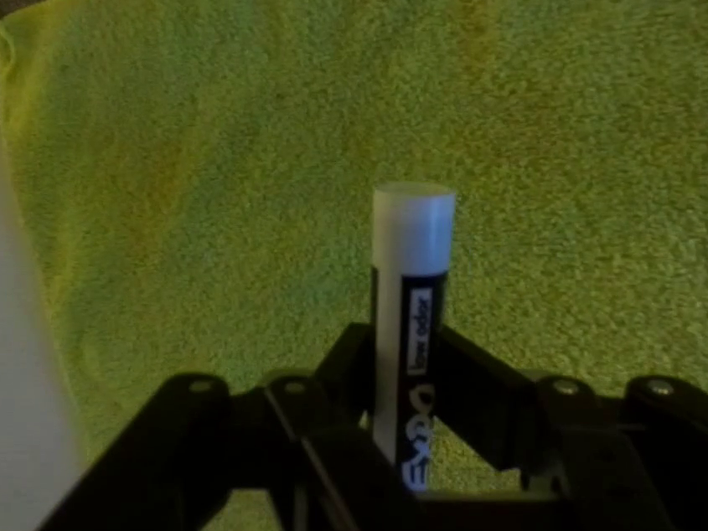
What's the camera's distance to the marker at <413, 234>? 0.139 m.
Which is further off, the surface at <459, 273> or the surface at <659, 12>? The surface at <459, 273> is further.
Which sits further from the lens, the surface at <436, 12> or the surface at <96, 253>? The surface at <96, 253> is deeper.
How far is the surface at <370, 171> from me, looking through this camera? Maybe 0.212 m.
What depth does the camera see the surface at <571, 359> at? I'd say 0.212 m.
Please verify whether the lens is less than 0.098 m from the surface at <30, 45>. No.
